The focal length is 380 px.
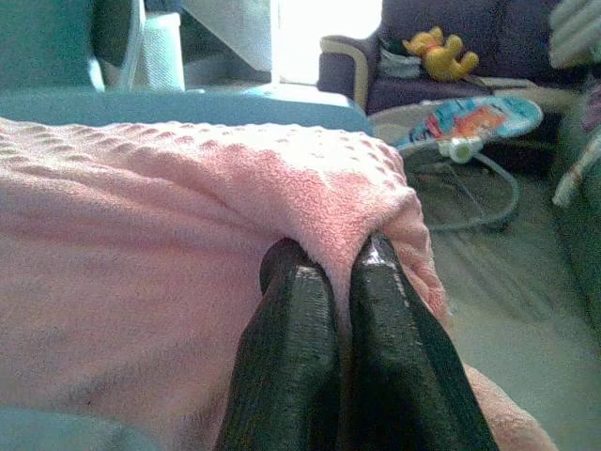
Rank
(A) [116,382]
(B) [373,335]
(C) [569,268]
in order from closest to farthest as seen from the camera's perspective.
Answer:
(B) [373,335]
(A) [116,382]
(C) [569,268]

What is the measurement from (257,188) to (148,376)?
0.167 feet

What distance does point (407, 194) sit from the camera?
0.112 meters

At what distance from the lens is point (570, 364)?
82.1 cm

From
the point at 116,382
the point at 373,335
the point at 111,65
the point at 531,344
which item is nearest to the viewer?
the point at 373,335

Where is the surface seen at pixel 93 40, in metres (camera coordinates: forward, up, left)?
(0.718, 0.347, 0.397)

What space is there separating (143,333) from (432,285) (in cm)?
8.5

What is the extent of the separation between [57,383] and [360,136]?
0.137 m

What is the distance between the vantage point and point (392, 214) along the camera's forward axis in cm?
9.5

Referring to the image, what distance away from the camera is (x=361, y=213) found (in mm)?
83

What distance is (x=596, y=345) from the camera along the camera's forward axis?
0.850m

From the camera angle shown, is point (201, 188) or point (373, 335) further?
point (201, 188)

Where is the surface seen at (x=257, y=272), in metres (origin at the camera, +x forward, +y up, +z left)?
(0.099, -0.013, 0.011)

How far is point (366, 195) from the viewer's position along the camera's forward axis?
92mm

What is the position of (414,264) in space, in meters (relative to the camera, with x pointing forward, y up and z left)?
(0.115, -0.013, -0.034)

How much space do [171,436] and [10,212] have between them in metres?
0.081

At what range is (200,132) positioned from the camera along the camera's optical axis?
0.171m

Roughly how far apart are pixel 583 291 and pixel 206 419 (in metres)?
1.071

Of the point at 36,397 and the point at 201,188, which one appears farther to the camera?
the point at 201,188

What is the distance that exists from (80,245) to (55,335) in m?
0.027

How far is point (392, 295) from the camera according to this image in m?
0.065

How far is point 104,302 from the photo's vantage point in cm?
9.9

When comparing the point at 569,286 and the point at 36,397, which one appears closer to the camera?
the point at 36,397
